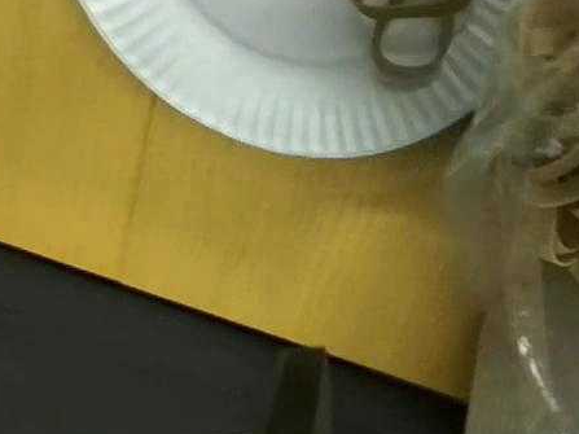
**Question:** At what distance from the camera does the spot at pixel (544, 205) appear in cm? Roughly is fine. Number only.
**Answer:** 30

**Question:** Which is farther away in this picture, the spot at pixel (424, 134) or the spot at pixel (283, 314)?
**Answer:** spot at pixel (283, 314)

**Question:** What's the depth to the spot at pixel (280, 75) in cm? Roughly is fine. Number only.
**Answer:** 47

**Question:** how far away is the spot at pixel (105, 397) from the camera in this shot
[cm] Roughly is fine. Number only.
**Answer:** 58

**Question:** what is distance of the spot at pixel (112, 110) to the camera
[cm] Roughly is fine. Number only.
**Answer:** 52

